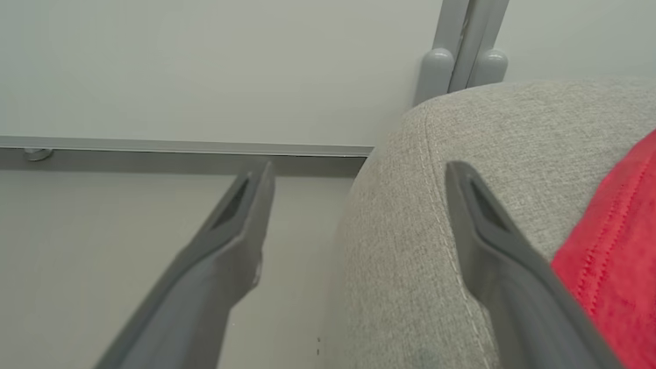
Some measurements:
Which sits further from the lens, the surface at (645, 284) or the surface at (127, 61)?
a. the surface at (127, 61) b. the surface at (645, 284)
a.
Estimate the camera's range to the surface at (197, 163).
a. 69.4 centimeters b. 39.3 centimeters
a.
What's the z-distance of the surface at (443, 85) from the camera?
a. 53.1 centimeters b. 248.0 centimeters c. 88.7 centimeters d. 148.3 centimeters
a.
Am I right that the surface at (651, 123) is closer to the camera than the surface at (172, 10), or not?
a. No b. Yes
b.
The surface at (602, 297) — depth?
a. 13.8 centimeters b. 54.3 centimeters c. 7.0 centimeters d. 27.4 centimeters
a.
